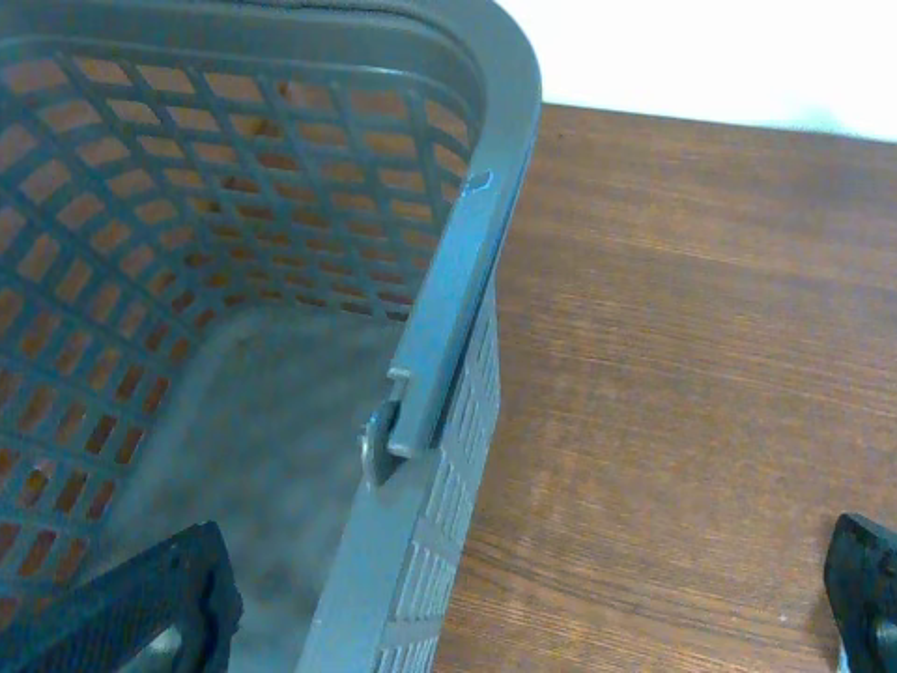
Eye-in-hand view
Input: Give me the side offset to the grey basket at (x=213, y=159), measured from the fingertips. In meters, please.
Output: 0.180 meters to the left.
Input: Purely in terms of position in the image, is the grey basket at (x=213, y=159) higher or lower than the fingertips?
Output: Higher.
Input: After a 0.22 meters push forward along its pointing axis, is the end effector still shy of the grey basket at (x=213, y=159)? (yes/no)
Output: Yes.
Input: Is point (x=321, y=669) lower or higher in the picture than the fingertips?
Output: Lower.
